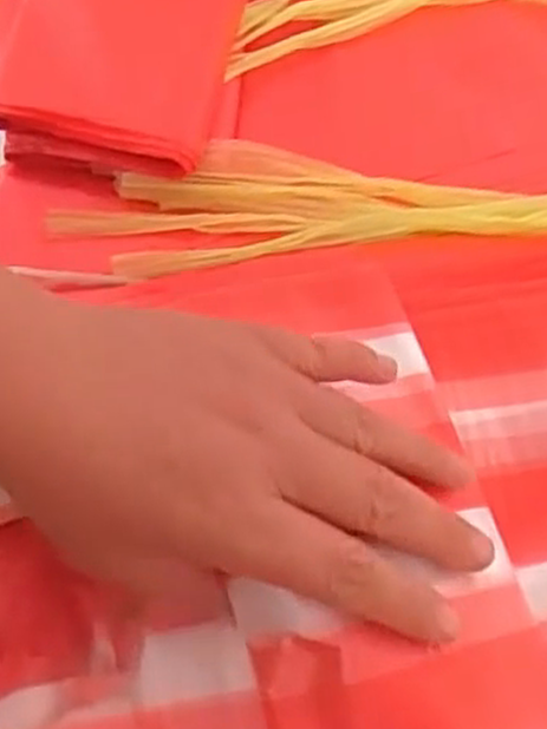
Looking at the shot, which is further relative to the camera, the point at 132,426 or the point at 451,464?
the point at 451,464

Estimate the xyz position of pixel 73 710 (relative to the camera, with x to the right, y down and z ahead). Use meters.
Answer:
(-0.071, 0.117, 0.335)

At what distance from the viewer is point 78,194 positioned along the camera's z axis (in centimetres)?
44.3

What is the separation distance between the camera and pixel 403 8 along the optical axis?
1.703ft

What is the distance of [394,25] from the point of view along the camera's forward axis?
1.682 ft

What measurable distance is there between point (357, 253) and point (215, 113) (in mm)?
104

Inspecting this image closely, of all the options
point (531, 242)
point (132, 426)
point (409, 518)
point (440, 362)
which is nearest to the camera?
point (132, 426)

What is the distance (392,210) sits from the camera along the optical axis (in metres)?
0.45

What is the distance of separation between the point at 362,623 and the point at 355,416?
6.6 cm

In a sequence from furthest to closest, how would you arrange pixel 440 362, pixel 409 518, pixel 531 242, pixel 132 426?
1. pixel 531 242
2. pixel 440 362
3. pixel 409 518
4. pixel 132 426

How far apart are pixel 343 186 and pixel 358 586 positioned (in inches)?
8.52

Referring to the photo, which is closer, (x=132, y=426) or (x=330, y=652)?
(x=132, y=426)

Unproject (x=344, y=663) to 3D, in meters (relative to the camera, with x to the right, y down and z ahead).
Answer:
(0.021, 0.093, 0.322)

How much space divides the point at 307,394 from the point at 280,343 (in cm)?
2.1

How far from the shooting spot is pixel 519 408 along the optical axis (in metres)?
0.40

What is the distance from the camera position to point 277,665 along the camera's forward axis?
32.9 centimetres

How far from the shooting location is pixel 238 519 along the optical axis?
0.975 feet

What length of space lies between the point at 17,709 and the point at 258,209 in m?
0.24

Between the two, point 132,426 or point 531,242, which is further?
point 531,242

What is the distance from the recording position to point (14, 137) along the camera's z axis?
430 millimetres

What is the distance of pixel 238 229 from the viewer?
17.43 inches

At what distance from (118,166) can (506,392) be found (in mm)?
203

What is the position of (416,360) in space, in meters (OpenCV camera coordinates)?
(0.056, -0.004, 0.383)
